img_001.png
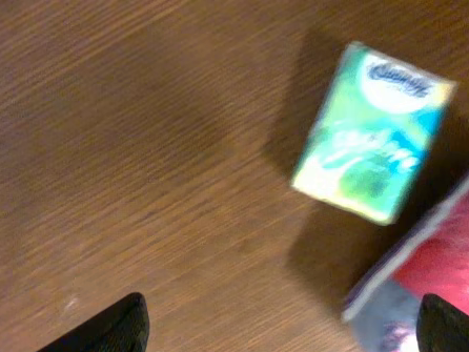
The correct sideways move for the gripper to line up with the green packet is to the right.
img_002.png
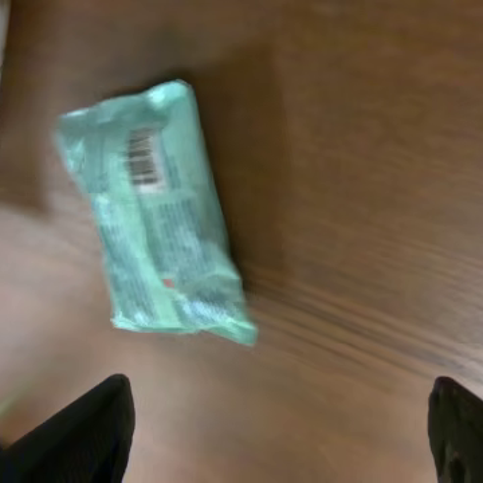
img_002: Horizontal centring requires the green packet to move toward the right.
